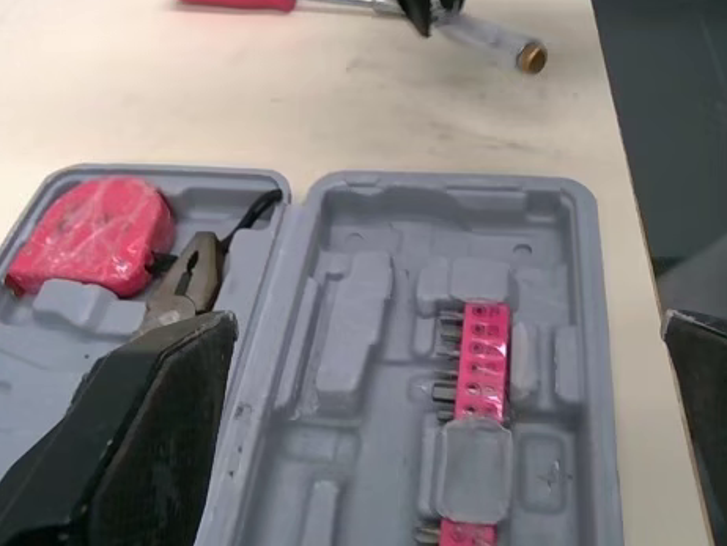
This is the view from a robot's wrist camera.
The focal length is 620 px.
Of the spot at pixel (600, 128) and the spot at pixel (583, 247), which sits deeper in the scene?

The spot at pixel (600, 128).

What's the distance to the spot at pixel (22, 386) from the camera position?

236 millimetres.

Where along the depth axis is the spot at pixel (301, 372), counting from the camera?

218 millimetres.

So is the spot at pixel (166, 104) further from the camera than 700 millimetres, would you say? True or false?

False.

